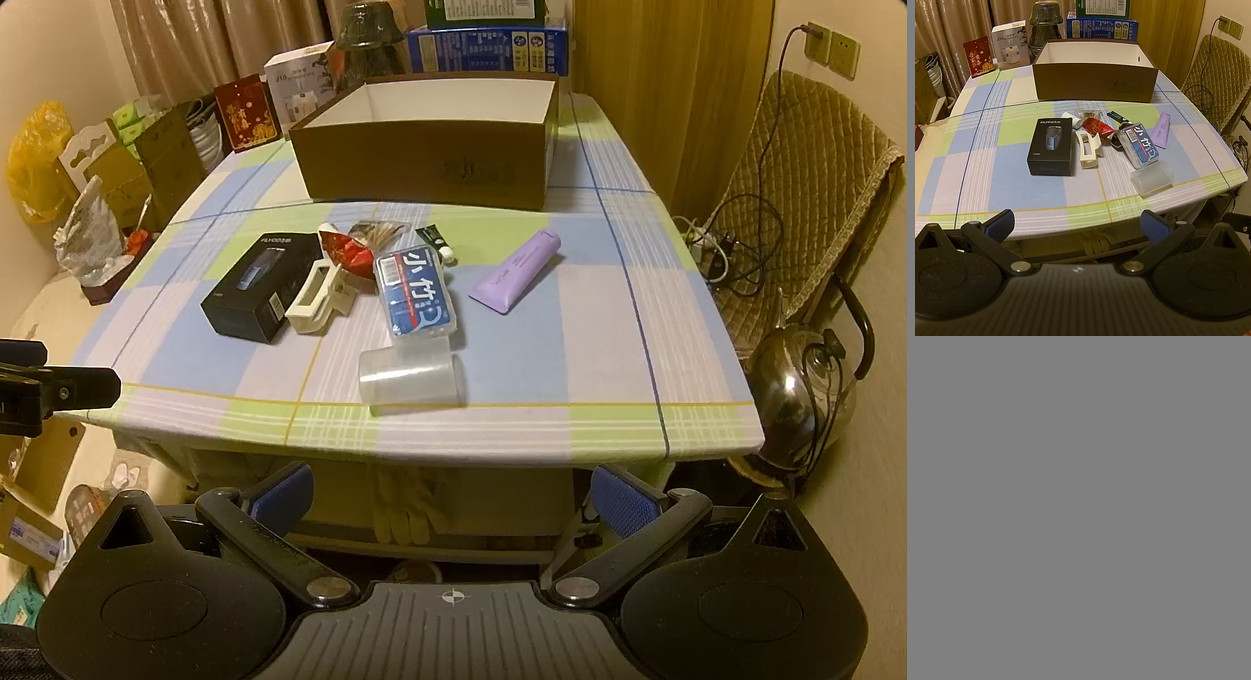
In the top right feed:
What distance is the open brown cardboard box at x=1094, y=82 from the camera at in centimeters? Format: JSON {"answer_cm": 48.1}
Checking: how far is the red packet at x=1097, y=127 from my camera right now in centimeters? Format: JSON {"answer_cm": 38.6}
Tell me how far it is between the black shaver box at x=1051, y=147 and the purple tube at x=1161, y=130. (in centimeters) Format: JSON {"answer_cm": 26.3}
How far does the white box at x=1009, y=48 sit from the red packet at x=1097, y=127 in centimeters? Format: JSON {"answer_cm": 53.0}
Which one is more distant from the lens: the red card at x=980, y=57 or the blue label at x=1140, y=145? Format: JSON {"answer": "red card"}
